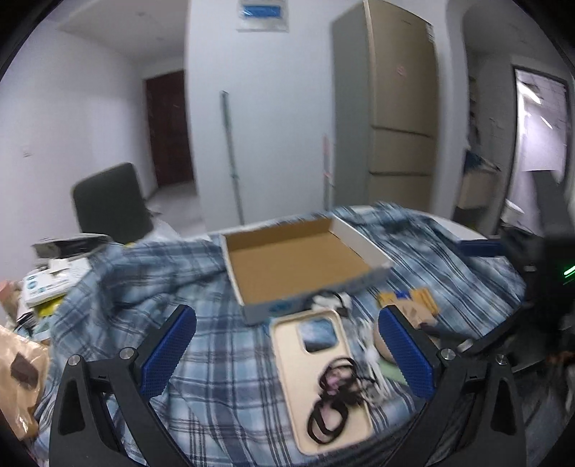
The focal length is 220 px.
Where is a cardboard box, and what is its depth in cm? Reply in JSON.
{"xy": [276, 266], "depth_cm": 37.9}
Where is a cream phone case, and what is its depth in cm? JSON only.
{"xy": [300, 368], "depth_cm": 19.0}
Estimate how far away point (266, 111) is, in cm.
121.1
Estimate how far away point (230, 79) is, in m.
1.049
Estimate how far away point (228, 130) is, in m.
1.203
